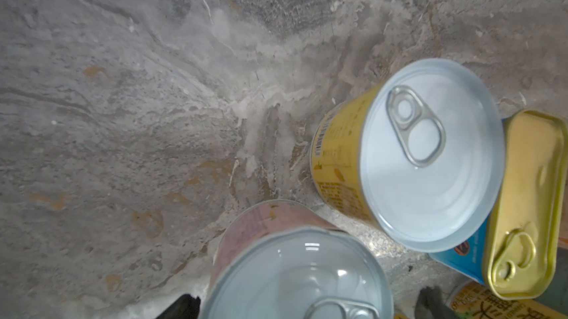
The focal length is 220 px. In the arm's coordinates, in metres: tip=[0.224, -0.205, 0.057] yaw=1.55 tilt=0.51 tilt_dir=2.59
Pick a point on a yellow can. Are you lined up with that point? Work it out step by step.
Yellow can: at (408, 147)
Going straight down, the gripper lands at: (302, 306)
Offset right in the picture: about 0.042 m
Offset up in the picture: about 0.062 m
Picture right, in the arm's axes = (cos(yaw), sin(yaw)) = (cos(1.55), sin(1.55)) = (0.021, 1.000)
Picture up, in the arm's axes = (-sin(yaw), cos(yaw)) = (-1.000, 0.021)
Move = offset right * picture right + offset up * picture up = 0.042 * (0.021, 1.000) + 0.062 * (-1.000, 0.021) = (-0.061, 0.043) m
Goal = tip + move = (0.224, -0.205) + (-0.061, 0.043) = (0.163, -0.162) m
Length of the move = sqrt((-0.061)^2 + 0.043^2) = 0.075 m
Lined up (within 0.02 m)? 0.075 >= 0.02, so no
